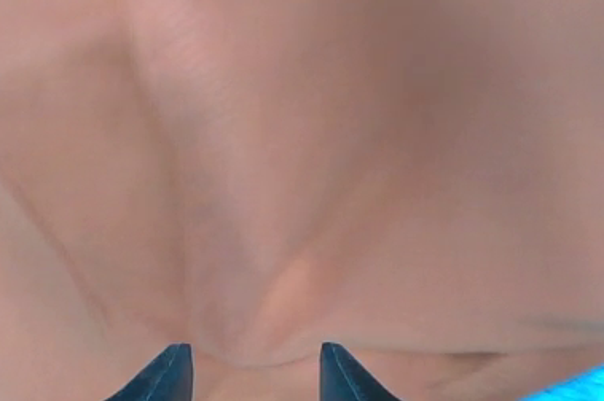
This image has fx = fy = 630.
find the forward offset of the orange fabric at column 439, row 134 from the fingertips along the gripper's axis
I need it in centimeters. 7.7 cm.
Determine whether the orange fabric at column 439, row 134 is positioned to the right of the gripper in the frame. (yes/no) Yes.
